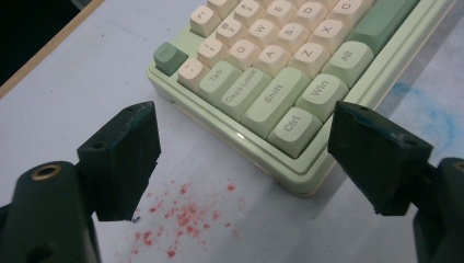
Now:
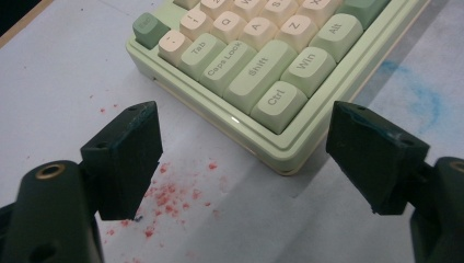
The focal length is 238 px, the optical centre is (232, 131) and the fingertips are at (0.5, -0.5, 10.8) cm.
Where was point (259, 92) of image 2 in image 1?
[275, 118]
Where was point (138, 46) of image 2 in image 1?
[157, 73]
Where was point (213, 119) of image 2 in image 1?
[231, 142]
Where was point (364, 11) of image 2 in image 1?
[375, 38]
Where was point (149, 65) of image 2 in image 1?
[168, 90]
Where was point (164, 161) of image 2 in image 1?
[184, 182]
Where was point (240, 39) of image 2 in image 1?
[255, 67]
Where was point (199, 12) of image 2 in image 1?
[215, 41]
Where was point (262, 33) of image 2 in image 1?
[276, 60]
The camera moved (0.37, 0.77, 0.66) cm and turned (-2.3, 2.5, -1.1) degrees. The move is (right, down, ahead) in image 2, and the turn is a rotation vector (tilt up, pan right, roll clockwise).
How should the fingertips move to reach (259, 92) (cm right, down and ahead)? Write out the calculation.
In image 1: (275, 118)
Lens distortion: small
Without the rotation = (275, 118) rotated by (2.3, -2.5, 1.1) degrees = (265, 109)
Parallax in y = 109 − 92 = 17 px
Pixels from centre = 109 − 131 = -22 px
Depth = (focal length × move down − pixels from centre × move ahead) ÷ parallax = (238 × 0.77 − (-22) × 0.66) ÷ 17 = (183.26 − (-14.52)) ÷ 17 = 197.78 ÷ 17 = 11.6 cm
Right of the camera = (x − centre x) × depth ÷ focal length = (259 − 232) × 11.6 ÷ 238 = 1.3 cm
Down from the camera = (y − centre y) × depth ÷ focal length = (92 − 131) × 11.6 ÷ 238 = -1.9 cm
From the fingertips = (right, down, depth) − fingertips = (1.3, -1.9, 11.6) − (0.5, -0.5, 10.8) = (0.8, -1.4, 0.8) cm
Is that point where the fingertips would close? maybe
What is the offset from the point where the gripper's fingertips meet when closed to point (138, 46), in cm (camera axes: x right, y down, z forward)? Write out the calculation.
In image 1: (157, 73)
Lens distortion: small
Without the rotation = (157, 73) rotated by (2.3, -2.5, 1.1) degrees = (146, 60)
Parallax in y = 60 − 46 = 14 px
Pixels from centre = 60 − 131 = -71 px
Depth = (focal length × move down − pixels from centre × move ahead) ÷ parallax = (238 × 0.77 − (-71) × 0.66) ÷ 14 = (183.26 − (-46.86)) ÷ 14 = 230.12 ÷ 14 = 16.4 cm
Right of the camera = (x − centre x) × depth ÷ focal length = (138 − 232) × 16.4 ÷ 238 = -6.5 cm
Down from the camera = (y − centre y) × depth ÷ focal length = (46 − 131) × 16.4 ÷ 238 = -5.9 cm
From the fingertips = (right, down, depth) − fingertips = (-6.5, -5.9, 16.4) − (0.5, -0.5, 10.8) = (-7.0, -5.4, 5.6) cm
Is that point where the fingertips would close? no
